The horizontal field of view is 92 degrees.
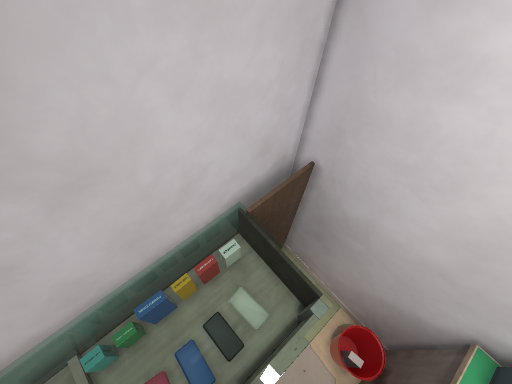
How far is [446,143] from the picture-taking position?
62.5cm

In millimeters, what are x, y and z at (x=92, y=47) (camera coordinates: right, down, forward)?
(-236, -208, 358)

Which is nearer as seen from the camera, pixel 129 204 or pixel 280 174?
pixel 129 204

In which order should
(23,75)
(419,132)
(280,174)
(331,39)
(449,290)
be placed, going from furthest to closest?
1. (280,174)
2. (449,290)
3. (331,39)
4. (419,132)
5. (23,75)

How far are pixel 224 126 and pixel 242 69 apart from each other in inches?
5.97

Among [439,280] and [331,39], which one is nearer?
[331,39]

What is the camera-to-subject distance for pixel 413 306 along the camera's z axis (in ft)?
3.569

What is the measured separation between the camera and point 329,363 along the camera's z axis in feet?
4.958

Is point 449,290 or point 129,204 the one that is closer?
point 129,204

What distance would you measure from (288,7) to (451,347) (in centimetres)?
139.0

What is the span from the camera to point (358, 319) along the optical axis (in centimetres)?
158.1

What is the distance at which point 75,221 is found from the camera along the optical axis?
1.783 feet

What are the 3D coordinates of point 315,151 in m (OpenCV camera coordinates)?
(0.245, -0.167, 1.023)

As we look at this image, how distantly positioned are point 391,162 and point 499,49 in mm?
358

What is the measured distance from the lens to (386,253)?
103.2cm

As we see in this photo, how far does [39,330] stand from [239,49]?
0.936 meters

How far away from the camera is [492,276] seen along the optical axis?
0.727 m

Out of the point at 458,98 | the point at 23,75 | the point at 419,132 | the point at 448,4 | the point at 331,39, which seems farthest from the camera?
the point at 331,39

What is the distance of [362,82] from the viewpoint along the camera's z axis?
0.706 m

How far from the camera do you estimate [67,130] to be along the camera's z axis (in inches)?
16.10

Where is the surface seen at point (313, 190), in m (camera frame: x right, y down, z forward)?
(0.275, -0.007, 1.188)

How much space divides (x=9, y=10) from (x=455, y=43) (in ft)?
2.401

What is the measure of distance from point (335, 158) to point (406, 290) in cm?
65.6
